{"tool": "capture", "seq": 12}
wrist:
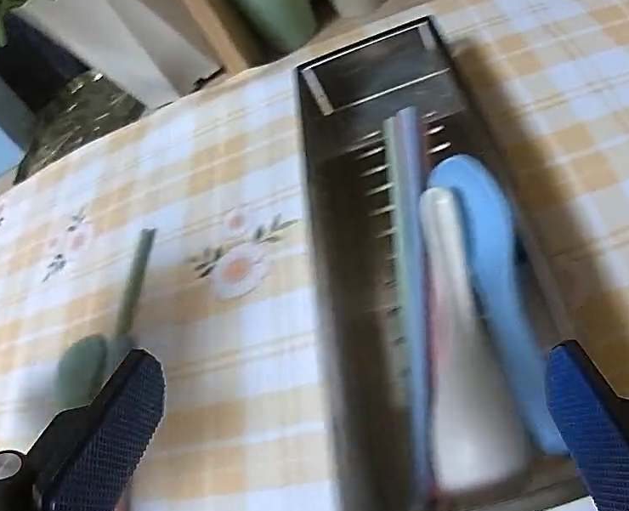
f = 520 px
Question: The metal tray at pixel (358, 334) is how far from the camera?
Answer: 9.1 inches

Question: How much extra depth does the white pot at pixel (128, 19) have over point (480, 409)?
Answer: 8.7 inches

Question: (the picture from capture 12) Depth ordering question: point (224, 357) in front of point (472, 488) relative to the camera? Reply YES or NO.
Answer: NO

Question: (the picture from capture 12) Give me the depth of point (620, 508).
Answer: 2.8 inches

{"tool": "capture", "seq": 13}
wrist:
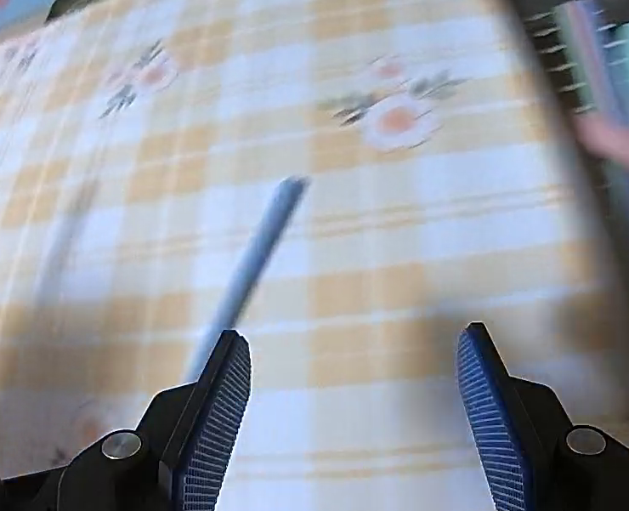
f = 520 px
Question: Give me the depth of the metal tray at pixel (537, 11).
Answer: 10.6 inches

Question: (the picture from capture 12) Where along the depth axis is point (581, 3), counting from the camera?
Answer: 12.4 inches

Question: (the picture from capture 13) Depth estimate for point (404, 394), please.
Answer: 7.5 inches

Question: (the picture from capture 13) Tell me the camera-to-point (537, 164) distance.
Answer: 8.7 inches

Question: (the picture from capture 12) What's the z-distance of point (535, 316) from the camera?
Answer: 7.4 inches

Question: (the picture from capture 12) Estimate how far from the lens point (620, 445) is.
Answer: 2.9 inches

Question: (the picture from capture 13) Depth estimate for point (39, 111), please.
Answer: 13.7 inches

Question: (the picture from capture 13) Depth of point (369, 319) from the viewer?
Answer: 8.2 inches

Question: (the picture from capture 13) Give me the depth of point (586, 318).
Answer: 7.2 inches

